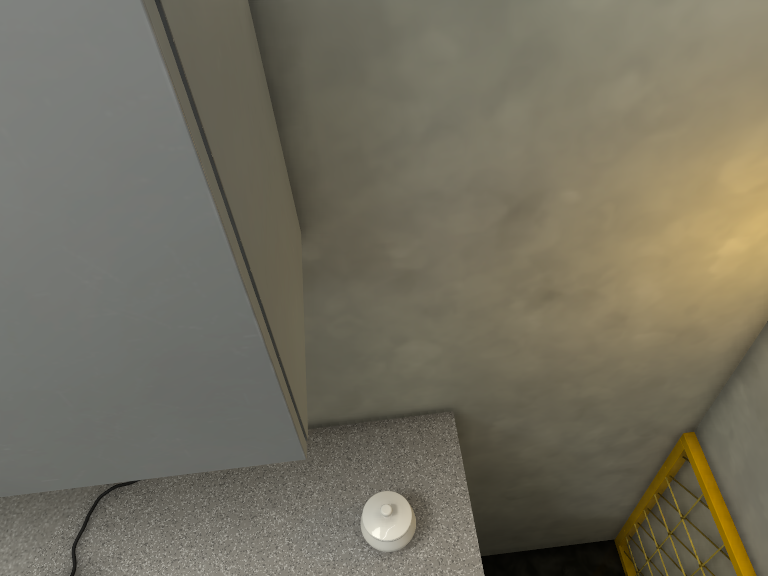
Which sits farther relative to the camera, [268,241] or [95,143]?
[268,241]

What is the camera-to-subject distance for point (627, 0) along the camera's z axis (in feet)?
2.04

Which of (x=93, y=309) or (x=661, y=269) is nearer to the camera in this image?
(x=93, y=309)

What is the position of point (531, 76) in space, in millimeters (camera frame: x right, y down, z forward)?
(151, -217, 677)

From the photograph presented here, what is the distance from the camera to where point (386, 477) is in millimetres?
1144

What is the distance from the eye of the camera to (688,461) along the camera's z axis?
1404 millimetres

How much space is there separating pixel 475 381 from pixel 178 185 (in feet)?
2.83

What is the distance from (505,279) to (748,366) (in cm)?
54.5

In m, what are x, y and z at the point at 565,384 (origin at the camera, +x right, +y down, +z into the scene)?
(0.325, 0.173, 1.185)

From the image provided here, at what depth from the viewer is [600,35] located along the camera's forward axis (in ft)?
2.13

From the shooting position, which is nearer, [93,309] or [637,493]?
[93,309]

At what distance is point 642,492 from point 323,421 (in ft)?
3.03

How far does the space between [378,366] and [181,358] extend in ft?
2.03

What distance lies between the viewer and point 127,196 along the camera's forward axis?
354mm

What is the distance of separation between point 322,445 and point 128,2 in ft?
3.28

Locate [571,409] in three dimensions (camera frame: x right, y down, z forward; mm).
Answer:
(358, 232, 1263)

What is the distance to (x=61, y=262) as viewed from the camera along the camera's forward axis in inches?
15.27

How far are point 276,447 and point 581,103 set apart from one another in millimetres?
475

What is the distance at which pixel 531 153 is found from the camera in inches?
29.81

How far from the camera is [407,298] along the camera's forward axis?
94.3cm

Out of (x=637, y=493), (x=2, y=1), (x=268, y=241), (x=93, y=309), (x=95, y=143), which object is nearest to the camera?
(x=2, y=1)

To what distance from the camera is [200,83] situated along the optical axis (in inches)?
13.99

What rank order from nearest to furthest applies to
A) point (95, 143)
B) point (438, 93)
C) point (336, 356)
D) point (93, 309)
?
point (95, 143) < point (93, 309) < point (438, 93) < point (336, 356)
